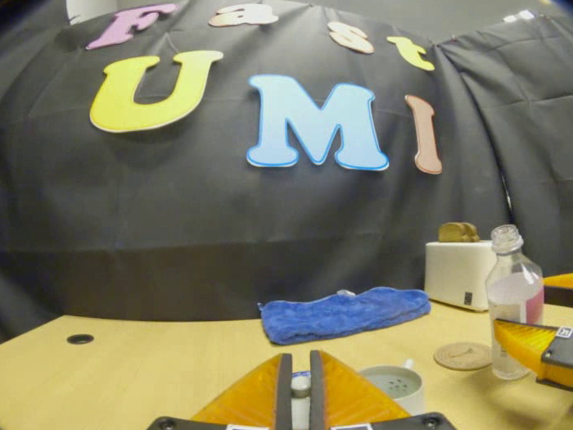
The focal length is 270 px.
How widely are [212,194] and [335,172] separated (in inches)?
11.91

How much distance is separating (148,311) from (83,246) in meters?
0.233

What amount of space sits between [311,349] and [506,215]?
3.253 ft

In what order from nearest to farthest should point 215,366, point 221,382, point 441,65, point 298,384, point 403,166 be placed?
point 298,384 → point 221,382 → point 215,366 → point 403,166 → point 441,65

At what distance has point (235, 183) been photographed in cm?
57.7

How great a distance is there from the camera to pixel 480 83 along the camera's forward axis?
2.644 ft

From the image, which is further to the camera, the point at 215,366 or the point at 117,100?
the point at 117,100

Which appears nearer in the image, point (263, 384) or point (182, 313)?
point (263, 384)

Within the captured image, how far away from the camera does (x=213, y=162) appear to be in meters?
0.571

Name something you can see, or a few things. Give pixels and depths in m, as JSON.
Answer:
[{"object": "coaster", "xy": [462, 355], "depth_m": 0.256}, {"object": "bottle", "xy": [513, 299], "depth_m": 0.154}, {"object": "teapot", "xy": [394, 385], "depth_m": 0.159}]

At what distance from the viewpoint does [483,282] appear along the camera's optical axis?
42.6 centimetres

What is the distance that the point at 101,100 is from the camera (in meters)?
0.493

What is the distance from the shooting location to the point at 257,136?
60.3cm

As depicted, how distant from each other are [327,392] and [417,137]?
86.4 cm

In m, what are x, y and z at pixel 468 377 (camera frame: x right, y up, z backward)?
(0.224, -0.218, -0.201)

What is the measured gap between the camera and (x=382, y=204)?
66.7 centimetres

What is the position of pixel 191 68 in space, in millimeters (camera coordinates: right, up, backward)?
(-255, 454, -568)

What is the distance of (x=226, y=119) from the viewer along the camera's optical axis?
59.1cm
